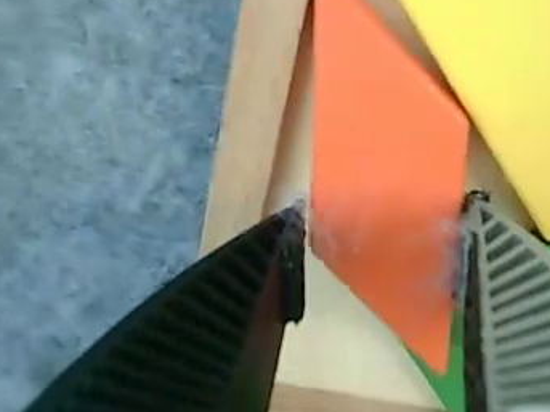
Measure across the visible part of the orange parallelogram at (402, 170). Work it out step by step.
True size ≈ 2.6 cm
Endpoints: (312, 169), (466, 171)
Size in pixels = √((466 - 312)² + (171 - 169)²) = 154 px
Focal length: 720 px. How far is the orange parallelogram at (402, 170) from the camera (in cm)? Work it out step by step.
Depth = focal length · true size / size in pixels = 720 · 2.6 / 154 = 12.2 cm
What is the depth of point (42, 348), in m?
0.153
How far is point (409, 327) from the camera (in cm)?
13.1
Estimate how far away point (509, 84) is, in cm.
11.6
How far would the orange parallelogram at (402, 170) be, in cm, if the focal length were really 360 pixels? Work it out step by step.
Depth = focal length · true size / size in pixels = 360 · 2.6 / 154 = 6.1 cm
